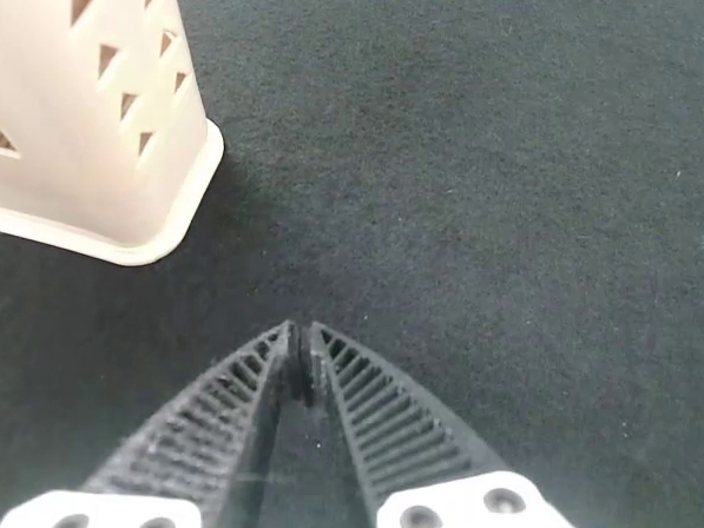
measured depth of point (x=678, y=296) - 21.6 cm.
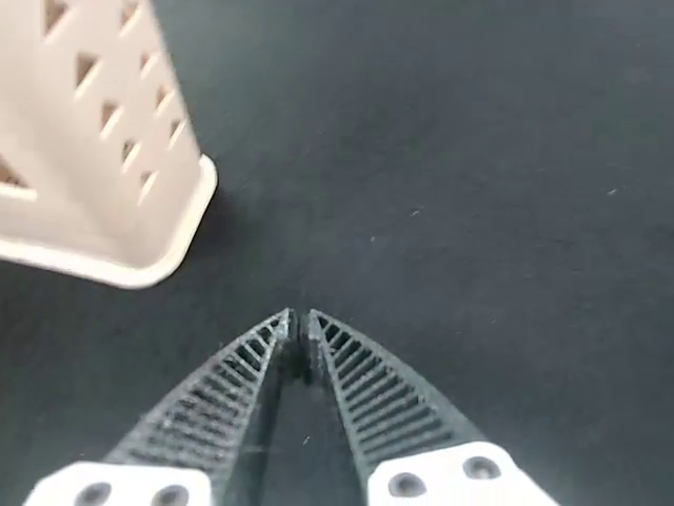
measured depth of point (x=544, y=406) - 18.4 cm.
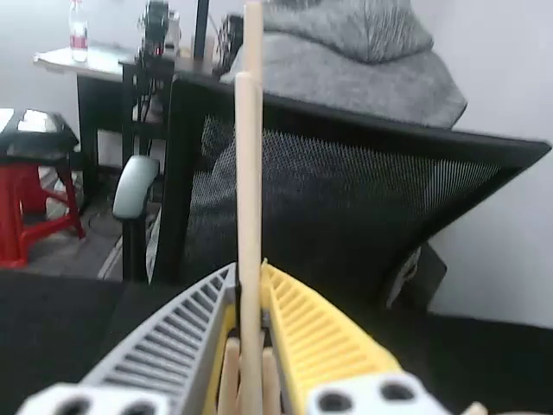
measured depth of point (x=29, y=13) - 161.3 cm.
